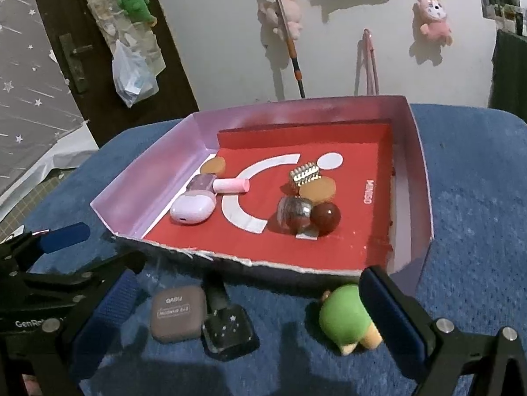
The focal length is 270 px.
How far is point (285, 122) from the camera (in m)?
0.360
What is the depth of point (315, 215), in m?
0.230
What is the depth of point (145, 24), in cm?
111.8
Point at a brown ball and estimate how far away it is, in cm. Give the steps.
Location: (325, 215)
Endpoints: (317, 204), (334, 229)
Size in pixels = √((334 - 317)² + (229 - 204)²) = 30 px
Real size ≈ 2.6 cm
Distance = focal length · real size / size in pixels = 270 · 2.6 / 30 = 23.4 cm
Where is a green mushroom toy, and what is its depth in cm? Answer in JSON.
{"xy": [345, 321], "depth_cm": 14.0}
